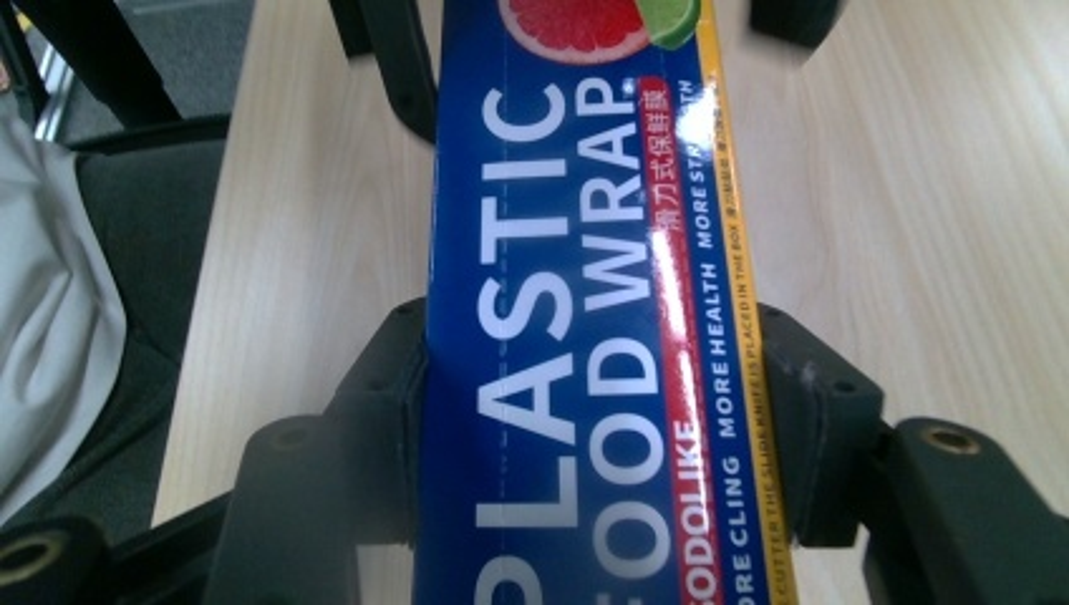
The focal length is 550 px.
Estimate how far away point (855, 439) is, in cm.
6.6
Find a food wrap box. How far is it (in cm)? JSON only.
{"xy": [598, 485], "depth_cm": 6.6}
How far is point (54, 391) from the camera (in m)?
0.283
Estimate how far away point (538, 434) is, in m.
0.068
